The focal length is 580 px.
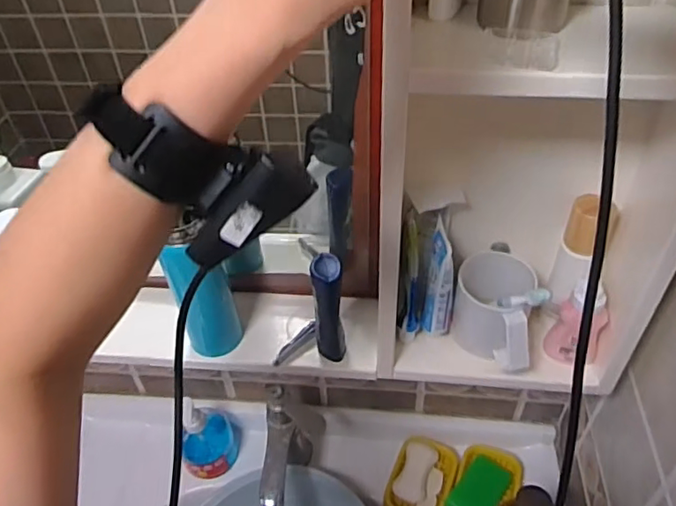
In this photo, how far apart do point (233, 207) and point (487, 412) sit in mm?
730

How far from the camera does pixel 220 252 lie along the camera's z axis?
292 millimetres

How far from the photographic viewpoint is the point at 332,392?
936 millimetres

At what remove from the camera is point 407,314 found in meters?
0.637

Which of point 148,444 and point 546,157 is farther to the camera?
point 148,444

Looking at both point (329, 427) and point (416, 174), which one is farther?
point (329, 427)

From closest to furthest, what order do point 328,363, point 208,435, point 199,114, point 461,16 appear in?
point 199,114, point 461,16, point 328,363, point 208,435

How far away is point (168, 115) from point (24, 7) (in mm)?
2674

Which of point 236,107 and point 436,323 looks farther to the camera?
point 436,323

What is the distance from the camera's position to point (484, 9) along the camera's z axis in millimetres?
433

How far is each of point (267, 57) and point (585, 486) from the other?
77.6 cm

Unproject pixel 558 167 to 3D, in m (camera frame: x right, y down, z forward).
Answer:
(0.233, -0.090, 0.614)

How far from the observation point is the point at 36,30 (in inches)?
97.64

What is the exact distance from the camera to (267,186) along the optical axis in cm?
27.3

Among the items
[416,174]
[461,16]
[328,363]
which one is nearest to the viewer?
[461,16]

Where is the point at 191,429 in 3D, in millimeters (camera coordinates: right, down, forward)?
(-216, 260, 853)

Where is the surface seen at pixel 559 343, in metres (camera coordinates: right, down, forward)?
(0.240, 0.098, 0.631)

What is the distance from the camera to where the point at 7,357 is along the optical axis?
0.829 feet

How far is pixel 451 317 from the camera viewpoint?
65.6 cm

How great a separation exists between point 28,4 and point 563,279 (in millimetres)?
2585

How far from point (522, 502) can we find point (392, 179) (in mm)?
411

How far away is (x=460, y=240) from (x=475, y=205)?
4.0 centimetres

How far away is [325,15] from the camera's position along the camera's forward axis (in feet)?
0.794
